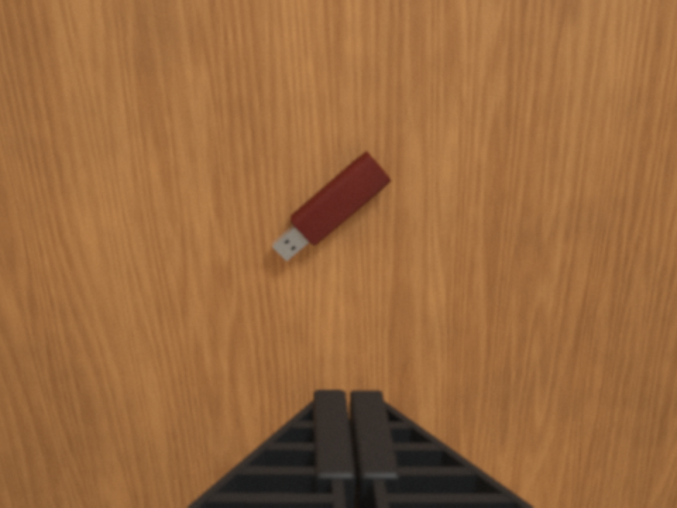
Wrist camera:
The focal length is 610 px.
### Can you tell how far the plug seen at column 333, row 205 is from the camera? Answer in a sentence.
Along the camera's viewing axis, the plug seen at column 333, row 205 is 22.3 centimeters out.

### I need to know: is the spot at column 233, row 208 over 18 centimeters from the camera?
yes

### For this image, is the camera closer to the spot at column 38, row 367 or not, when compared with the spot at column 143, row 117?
no

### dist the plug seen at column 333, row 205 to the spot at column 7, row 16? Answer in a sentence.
Going straight from the plug seen at column 333, row 205 to the spot at column 7, row 16 covers 12.9 centimeters.

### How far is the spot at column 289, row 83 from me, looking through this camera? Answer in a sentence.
The z-distance from the camera to the spot at column 289, row 83 is 21.6 centimeters.

